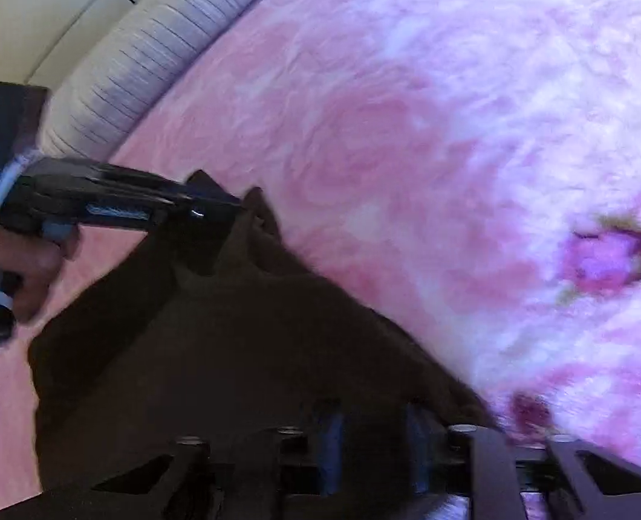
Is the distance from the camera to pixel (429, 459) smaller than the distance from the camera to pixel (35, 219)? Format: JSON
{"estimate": true}
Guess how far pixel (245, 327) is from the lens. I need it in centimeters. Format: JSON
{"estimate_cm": 22}
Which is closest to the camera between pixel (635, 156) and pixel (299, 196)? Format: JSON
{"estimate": "pixel (635, 156)"}
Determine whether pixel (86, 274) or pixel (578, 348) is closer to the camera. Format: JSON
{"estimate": "pixel (578, 348)"}
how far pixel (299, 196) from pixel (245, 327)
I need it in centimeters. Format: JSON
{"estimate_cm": 10}
